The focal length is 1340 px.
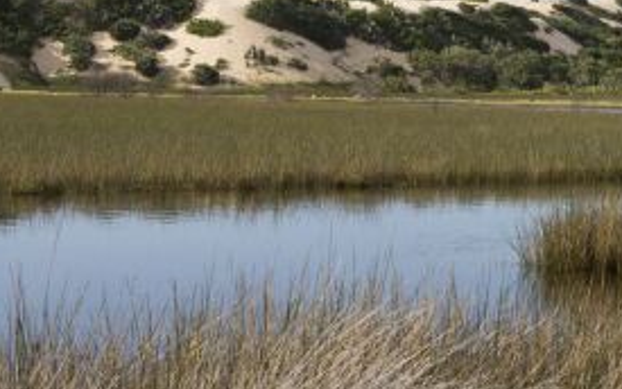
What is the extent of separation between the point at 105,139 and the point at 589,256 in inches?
638

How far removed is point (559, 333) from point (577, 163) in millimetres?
18910

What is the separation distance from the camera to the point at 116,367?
630cm

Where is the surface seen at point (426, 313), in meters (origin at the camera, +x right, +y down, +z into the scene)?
(0.59, 0.61, 6.90)

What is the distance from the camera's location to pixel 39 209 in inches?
771

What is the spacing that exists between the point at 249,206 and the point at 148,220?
7.16ft

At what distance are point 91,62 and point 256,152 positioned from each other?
5689cm

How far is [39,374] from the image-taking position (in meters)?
6.08

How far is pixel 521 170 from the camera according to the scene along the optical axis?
2524 centimetres

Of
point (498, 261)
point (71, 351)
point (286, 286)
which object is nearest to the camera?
point (71, 351)

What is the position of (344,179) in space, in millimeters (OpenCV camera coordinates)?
(599, -258, 23551)

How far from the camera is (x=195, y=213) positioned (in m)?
19.3

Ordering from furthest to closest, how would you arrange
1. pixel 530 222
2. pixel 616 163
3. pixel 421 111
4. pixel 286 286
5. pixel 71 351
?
pixel 421 111 > pixel 616 163 > pixel 530 222 > pixel 286 286 > pixel 71 351

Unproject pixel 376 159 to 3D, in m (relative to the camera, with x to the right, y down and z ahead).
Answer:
(1.23, -0.65, 25.04)

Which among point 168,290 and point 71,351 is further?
point 168,290

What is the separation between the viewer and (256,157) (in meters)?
24.7

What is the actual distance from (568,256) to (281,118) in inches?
986

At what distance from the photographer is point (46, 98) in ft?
171

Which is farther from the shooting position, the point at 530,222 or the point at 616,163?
the point at 616,163

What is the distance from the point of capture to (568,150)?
2749 centimetres

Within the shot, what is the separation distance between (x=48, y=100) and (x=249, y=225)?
107ft

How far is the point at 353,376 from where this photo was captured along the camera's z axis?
229 inches

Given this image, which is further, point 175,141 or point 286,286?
point 175,141
